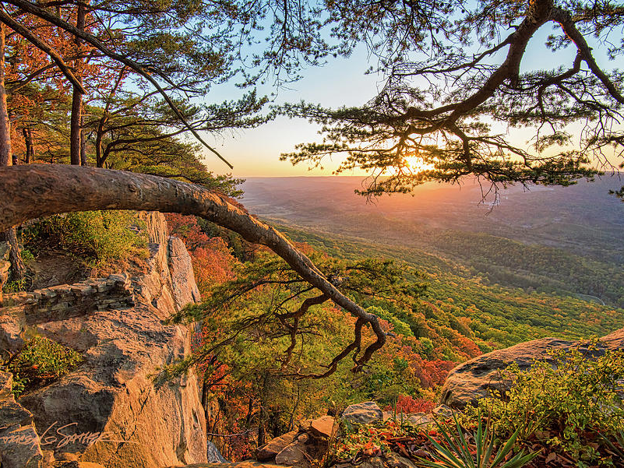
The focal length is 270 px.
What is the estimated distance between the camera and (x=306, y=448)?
10.6ft

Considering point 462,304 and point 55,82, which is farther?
point 462,304

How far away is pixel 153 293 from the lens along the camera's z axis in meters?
6.73

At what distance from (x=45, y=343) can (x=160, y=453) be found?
7.49 ft

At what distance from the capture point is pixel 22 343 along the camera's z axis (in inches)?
134

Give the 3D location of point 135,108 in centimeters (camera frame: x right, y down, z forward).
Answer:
(-509, -359, 742)

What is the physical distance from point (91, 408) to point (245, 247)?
22.0 m

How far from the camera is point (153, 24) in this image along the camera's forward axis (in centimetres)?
507

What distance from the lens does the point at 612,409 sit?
8.30ft

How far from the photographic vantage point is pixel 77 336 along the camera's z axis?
13.5 ft

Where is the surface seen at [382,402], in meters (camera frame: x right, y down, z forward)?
(3.79, 9.25, 14.99)

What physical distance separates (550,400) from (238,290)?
10.8 ft

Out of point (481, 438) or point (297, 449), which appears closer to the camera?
point (481, 438)

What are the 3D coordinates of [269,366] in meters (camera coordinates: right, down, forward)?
(-1.19, 3.68, 7.40)

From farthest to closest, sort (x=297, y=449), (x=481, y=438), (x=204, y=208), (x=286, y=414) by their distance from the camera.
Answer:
(x=286, y=414)
(x=297, y=449)
(x=481, y=438)
(x=204, y=208)

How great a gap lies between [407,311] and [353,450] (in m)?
1.95

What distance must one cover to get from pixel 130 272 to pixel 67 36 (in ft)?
19.3

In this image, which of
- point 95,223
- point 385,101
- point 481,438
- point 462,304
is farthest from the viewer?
point 462,304

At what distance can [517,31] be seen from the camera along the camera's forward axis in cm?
330

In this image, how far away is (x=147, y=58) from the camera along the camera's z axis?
181 inches

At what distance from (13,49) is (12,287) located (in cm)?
566

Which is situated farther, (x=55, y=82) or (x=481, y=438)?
(x=55, y=82)

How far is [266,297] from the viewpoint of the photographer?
29.9 feet
